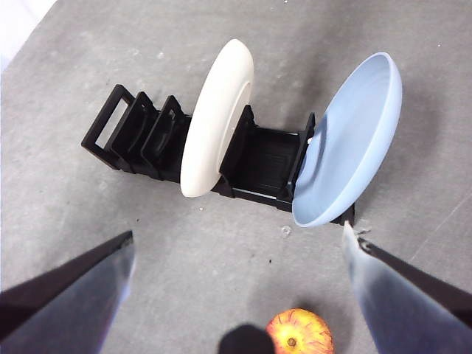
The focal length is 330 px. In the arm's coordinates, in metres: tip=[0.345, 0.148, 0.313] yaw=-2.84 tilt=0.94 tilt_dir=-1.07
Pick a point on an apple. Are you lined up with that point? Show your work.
Apple: at (298, 332)
Going straight down, the gripper lands at: (299, 322)
Gap right in the image ≈ -0.003 m
Gap up in the image ≈ -0.010 m
Image right, in the arm's axes = (cos(yaw), sin(yaw)) = (cos(-2.84), sin(-2.84)) = (-0.955, -0.297)
Image up, in the arm's axes = (-sin(yaw), cos(yaw)) = (0.297, -0.955)
Move = gap right × image right + gap up × image up = -0.003 × (-0.955, -0.297) + (-0.010) × (0.297, -0.955) = (0.000, 0.010) m
Goal = tip + move = (0.345, 0.148) + (0.000, 0.010) = (0.345, 0.158) m
Distance to move = √(0.000² + 0.010²) = 0.010 m
Lined up (within 0.02 m)? 0.010 < 0.02, so yes
